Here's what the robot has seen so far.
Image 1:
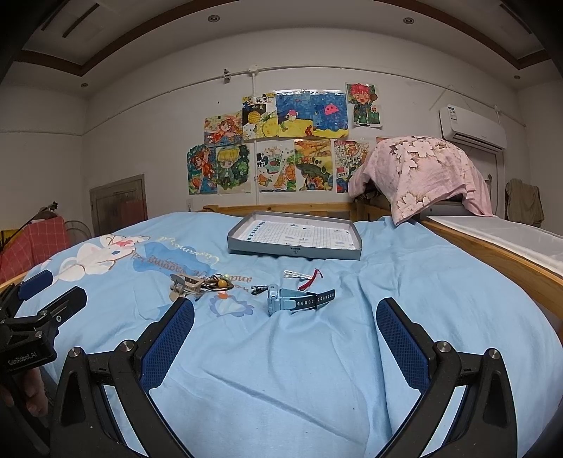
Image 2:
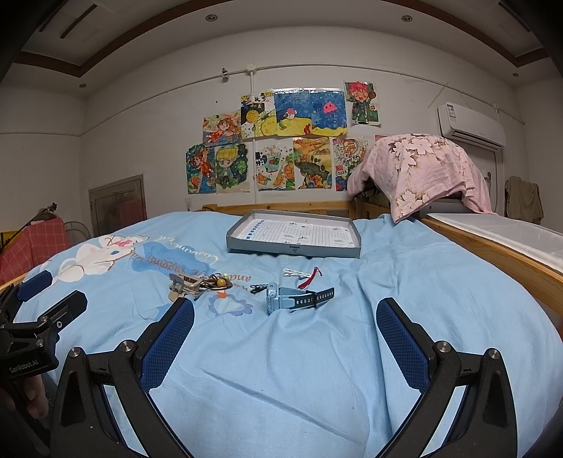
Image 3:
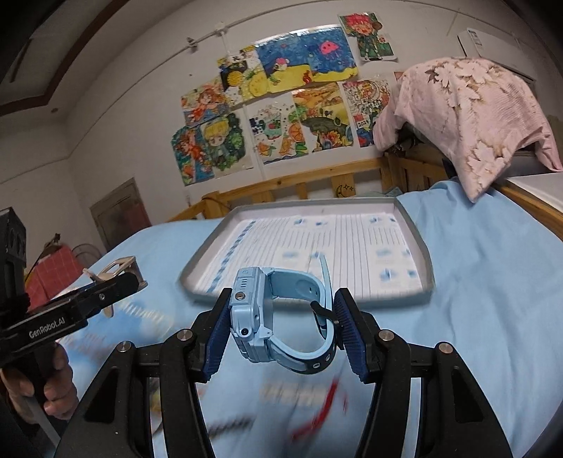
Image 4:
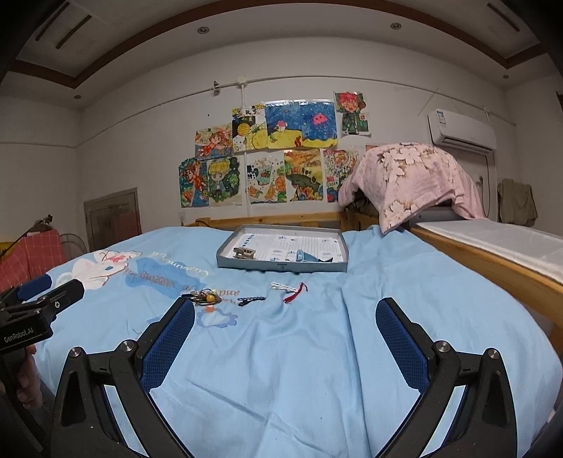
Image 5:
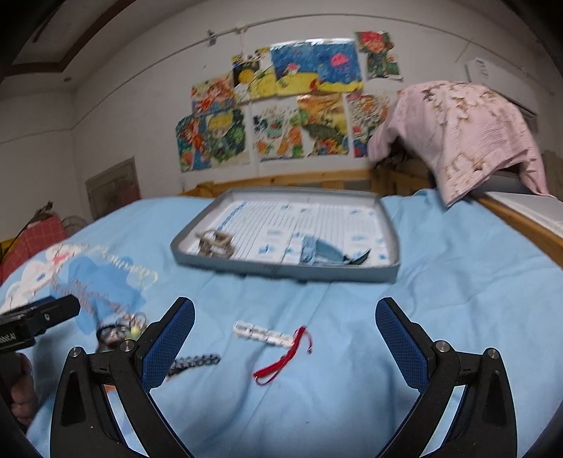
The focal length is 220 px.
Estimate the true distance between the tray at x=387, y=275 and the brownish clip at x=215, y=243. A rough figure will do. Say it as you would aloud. Two hundred forty-nine millimetres
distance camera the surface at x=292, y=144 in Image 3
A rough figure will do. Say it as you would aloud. One thousand ninety-five millimetres
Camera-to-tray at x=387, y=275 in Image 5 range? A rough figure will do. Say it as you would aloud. Two hundred forty-four millimetres
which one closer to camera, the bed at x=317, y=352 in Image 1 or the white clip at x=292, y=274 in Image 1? The bed
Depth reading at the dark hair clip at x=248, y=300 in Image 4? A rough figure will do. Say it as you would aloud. Three hundred ninety-seven millimetres
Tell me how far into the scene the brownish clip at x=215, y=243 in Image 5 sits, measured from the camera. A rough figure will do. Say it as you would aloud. Three hundred twenty-two millimetres
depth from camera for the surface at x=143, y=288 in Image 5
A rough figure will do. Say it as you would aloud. Two hundred eighty-two millimetres
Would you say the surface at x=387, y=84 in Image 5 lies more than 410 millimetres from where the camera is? Yes
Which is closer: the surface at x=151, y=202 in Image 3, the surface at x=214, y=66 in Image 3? The surface at x=214, y=66 in Image 3
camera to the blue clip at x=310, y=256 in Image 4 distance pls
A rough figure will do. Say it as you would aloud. Five hundred seventy-two millimetres
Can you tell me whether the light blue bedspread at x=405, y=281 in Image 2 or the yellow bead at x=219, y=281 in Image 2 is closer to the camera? The light blue bedspread
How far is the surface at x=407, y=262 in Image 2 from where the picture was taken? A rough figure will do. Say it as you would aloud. Three hundred sixty-seven millimetres
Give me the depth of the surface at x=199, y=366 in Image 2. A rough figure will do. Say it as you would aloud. One hundred seventy-one millimetres
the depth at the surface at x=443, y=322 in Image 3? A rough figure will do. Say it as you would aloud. One hundred sixty-four millimetres
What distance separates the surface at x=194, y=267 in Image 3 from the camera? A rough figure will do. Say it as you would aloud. Three hundred forty-eight millimetres
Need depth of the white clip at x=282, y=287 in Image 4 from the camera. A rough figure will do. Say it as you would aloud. Four hundred forty-seven millimetres
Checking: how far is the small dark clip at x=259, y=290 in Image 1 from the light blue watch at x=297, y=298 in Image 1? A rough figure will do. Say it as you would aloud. Ninety-five millimetres
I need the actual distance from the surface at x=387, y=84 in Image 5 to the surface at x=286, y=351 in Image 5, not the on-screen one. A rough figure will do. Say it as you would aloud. One thousand three hundred fifty-nine millimetres
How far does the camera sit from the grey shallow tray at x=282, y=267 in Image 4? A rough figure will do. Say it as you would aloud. Five hundred thirty-nine millimetres
